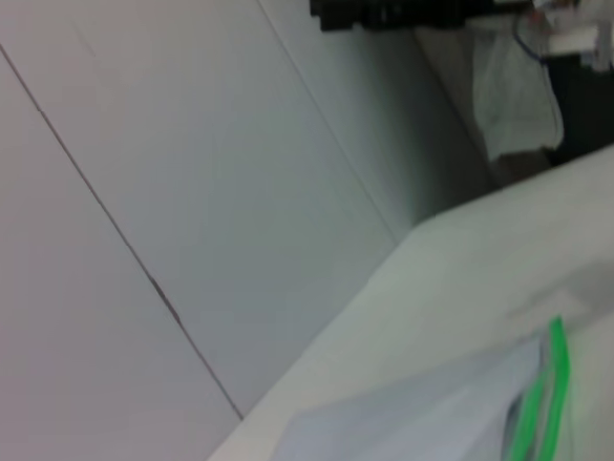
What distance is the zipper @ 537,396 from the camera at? About 38.2cm.
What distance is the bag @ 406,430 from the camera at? About 43.0cm.
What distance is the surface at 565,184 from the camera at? About 77.7cm.
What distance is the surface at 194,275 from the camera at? About 62.9cm.
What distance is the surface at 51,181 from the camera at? About 53.4cm.
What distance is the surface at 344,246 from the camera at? About 81.8cm.
